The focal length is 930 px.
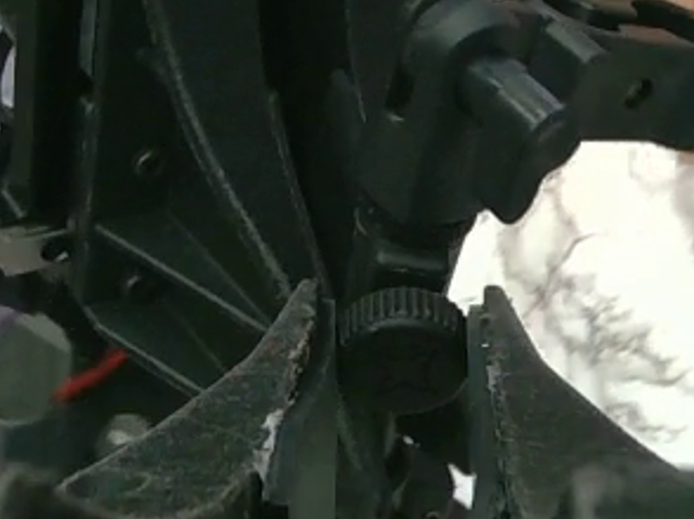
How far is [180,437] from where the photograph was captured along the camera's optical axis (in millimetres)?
90

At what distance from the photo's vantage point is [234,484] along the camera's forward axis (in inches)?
3.27

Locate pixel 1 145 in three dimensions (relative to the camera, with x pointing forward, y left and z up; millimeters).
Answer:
(448, 160, 54)

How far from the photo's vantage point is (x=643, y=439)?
82mm

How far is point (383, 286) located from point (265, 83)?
56 millimetres

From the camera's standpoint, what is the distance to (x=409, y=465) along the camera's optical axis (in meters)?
0.177

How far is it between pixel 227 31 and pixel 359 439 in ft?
0.242

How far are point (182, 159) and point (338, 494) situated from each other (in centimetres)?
7.1

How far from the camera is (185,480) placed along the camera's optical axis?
3.13 inches

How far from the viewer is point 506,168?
0.129 m

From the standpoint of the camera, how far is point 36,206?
0.651 feet

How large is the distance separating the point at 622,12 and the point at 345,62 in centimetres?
5.3

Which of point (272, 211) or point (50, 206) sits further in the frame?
point (50, 206)

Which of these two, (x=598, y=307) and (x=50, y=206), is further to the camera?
(x=598, y=307)

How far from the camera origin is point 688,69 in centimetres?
14.9

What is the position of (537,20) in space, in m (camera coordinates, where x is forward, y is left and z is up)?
(0.138, -0.029, 0.037)

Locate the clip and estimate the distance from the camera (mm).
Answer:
[612, 67], 140 mm

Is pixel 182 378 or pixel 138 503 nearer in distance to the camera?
pixel 138 503

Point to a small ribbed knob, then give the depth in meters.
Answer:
(402, 329), 0.140 meters
